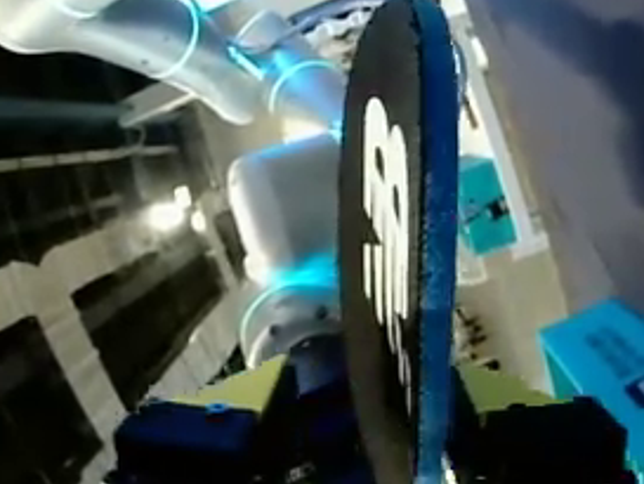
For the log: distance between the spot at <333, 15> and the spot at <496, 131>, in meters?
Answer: 2.84 m
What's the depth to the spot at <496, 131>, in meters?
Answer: 1.45 m
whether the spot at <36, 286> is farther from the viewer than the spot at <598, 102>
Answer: yes
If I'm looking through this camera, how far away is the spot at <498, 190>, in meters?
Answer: 1.52 m
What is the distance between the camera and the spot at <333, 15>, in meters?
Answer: 3.81 m
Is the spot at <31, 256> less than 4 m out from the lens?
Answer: no
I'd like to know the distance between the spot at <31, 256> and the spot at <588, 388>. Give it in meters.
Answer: 5.68 m
